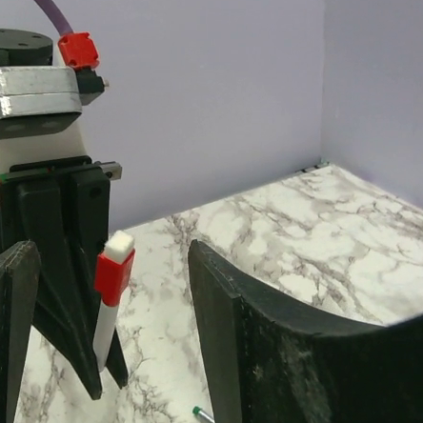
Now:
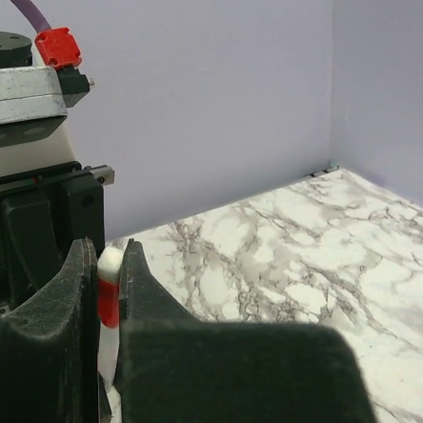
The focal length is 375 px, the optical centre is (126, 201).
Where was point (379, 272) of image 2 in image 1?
[367, 263]
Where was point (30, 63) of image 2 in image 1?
[50, 62]
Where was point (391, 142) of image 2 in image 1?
[378, 139]
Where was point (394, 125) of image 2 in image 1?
[382, 123]
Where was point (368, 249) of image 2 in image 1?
[356, 241]
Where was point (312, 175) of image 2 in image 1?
[304, 171]
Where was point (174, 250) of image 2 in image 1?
[172, 242]
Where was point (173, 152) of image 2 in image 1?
[170, 148]
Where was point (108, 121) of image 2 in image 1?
[107, 117]
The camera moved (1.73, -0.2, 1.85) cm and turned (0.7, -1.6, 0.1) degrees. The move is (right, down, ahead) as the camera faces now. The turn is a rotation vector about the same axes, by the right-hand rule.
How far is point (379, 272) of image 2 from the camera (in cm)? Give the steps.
Match in image 1: (367, 263)
Lens distortion: small
Corrected for the turn = (367, 263) rotated by (-0.7, 1.6, -0.1) degrees = (383, 268)
Disparity in x = 383 - 379 = 4 px, too small to triangulate
Depth: about 50.5 cm
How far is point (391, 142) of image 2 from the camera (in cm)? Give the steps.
Match in image 1: (378, 139)
Lens distortion: small
Corrected for the turn = (378, 139) rotated by (-0.7, 1.6, -0.1) degrees = (393, 142)
Disparity in x = 393 - 391 = 2 px, too small to triangulate
Depth: about 62.8 cm
